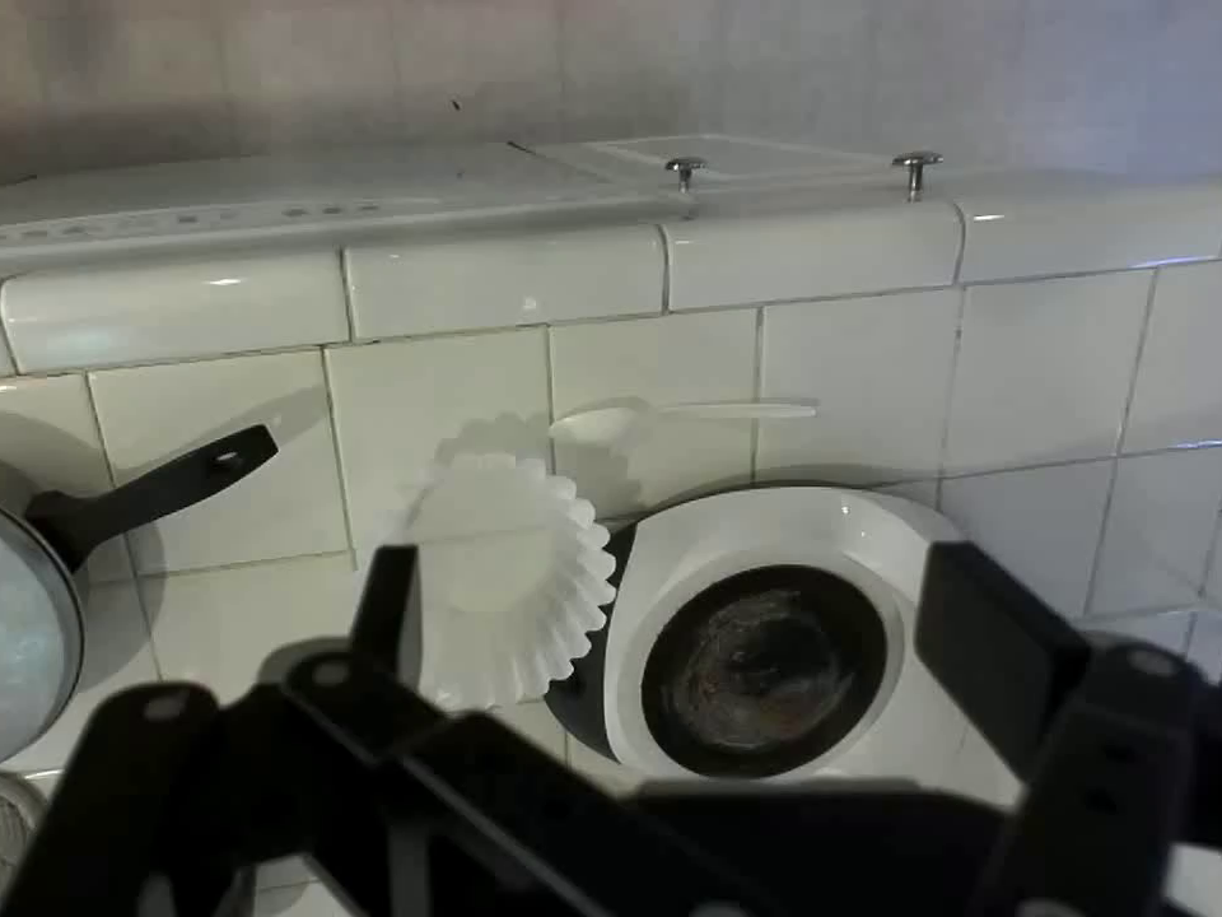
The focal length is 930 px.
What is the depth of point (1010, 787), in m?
0.60
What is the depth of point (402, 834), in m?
0.10
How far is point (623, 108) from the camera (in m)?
1.32
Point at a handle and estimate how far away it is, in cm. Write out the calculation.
Location: (79, 520)
Opposite edges: (45, 538), (258, 424)
Apparent size = sqrt((258 - 45)**2 + (538 - 424)**2) = 242 px
Actual size ~ 10.8 cm
Distance = focal length * actual size / apparent size = 930 * 10.8 / 242 = 41.5 cm
